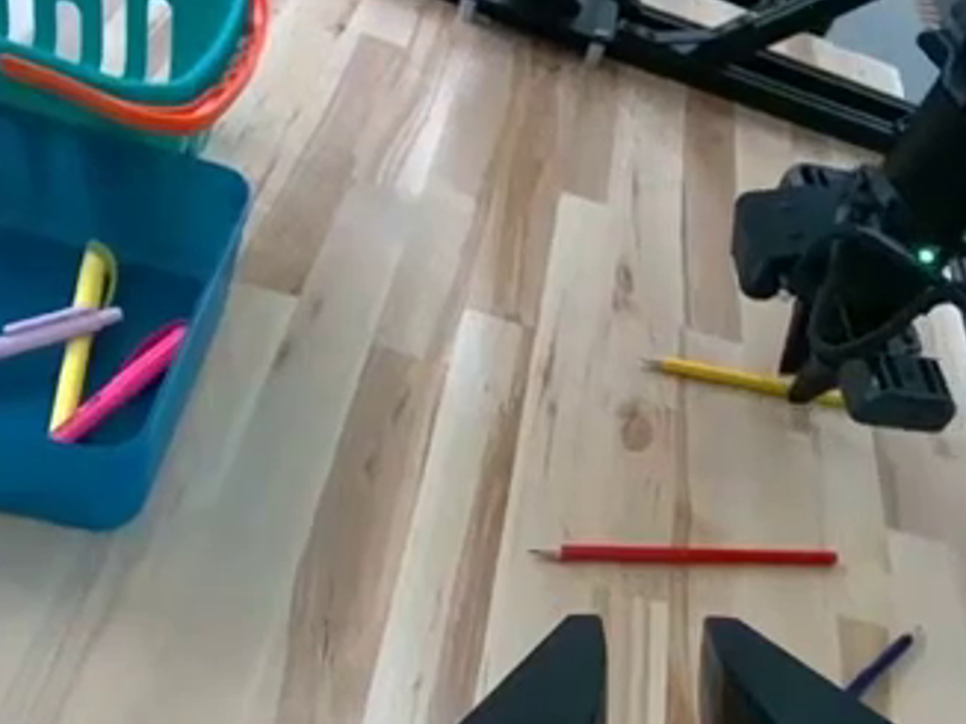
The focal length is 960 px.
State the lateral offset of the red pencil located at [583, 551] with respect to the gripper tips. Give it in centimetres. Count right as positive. -0.9
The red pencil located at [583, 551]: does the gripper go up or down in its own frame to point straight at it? down
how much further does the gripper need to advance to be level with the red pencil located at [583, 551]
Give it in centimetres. 34.4
